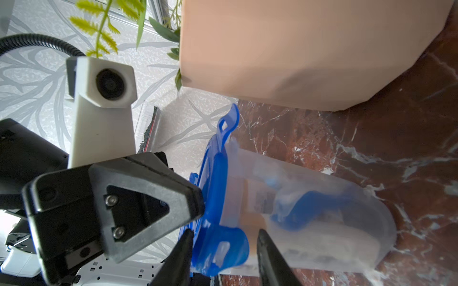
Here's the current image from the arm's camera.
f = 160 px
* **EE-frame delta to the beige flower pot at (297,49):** 0.051 meters right, then 0.093 meters up, then 0.068 meters forward
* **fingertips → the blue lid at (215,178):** 0.032 meters
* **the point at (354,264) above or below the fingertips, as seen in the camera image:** below
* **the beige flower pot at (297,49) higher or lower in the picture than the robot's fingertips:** higher
